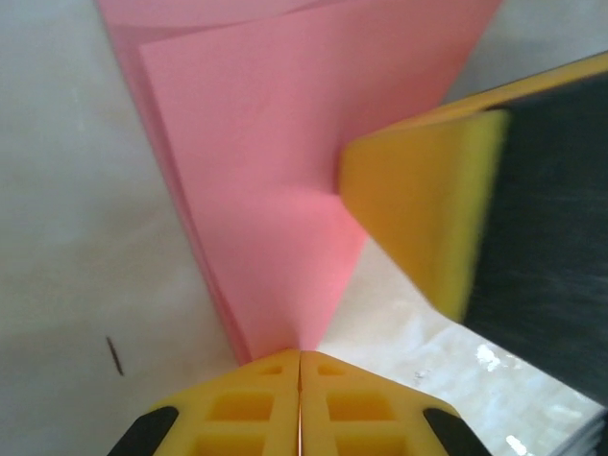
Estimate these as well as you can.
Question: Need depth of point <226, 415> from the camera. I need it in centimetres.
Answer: The distance between the lens and point <226, 415> is 7.2 cm.

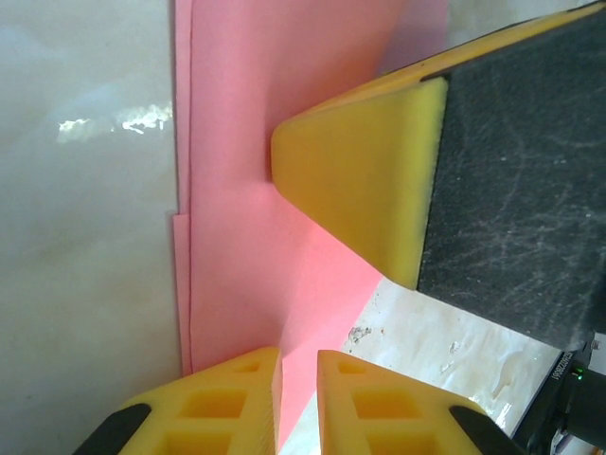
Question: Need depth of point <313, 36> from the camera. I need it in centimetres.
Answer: The distance between the lens and point <313, 36> is 8.7 cm.

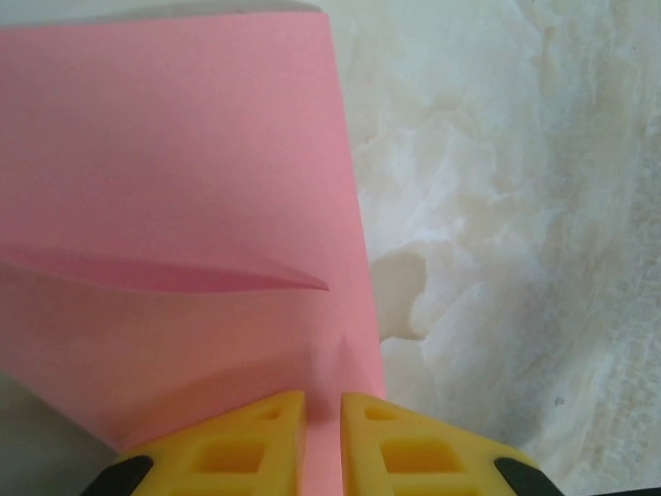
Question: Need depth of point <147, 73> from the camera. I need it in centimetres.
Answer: The distance between the lens and point <147, 73> is 6.4 cm.

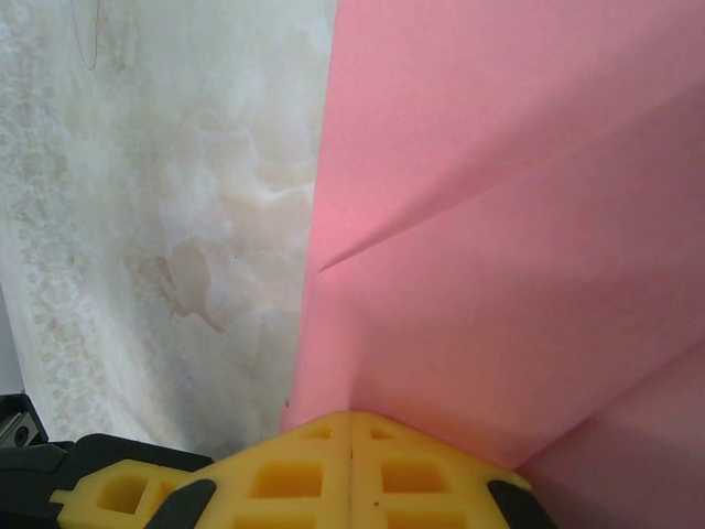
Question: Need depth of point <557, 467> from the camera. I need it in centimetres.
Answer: The distance between the lens and point <557, 467> is 6.4 cm.

